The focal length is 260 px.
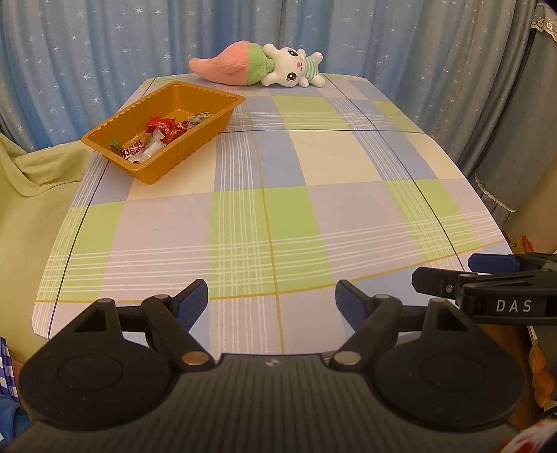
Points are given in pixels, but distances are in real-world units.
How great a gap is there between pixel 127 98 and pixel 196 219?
2.660ft

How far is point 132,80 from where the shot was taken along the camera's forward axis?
0.77 metres

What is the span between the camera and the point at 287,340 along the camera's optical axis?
0.839ft

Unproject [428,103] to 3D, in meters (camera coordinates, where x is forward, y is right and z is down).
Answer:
(0.981, 0.747, -0.560)

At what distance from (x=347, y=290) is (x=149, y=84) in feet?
2.84

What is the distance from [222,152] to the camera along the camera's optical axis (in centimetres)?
45.8

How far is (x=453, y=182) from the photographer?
1.473ft

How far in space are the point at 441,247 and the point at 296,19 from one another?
818 millimetres

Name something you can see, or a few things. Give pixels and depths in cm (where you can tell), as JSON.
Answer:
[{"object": "white bunny", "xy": [264, 64], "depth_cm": 60.7}, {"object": "green cloth", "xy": [31, 194]}, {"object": "orange-brown plastic tray", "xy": [195, 146], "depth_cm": 44.4}, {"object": "checked tablecloth", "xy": [296, 208], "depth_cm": 37.7}]

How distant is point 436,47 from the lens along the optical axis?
0.71m

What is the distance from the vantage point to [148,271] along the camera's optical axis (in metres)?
0.30

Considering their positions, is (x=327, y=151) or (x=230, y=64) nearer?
(x=327, y=151)

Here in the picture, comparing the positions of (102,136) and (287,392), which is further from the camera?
(102,136)

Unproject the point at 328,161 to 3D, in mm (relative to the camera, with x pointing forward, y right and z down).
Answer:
(457, 102, -108)

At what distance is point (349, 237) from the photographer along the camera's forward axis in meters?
0.35

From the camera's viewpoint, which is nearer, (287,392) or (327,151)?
(287,392)

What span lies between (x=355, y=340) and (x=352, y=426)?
3.1cm

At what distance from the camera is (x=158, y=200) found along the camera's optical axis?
373mm
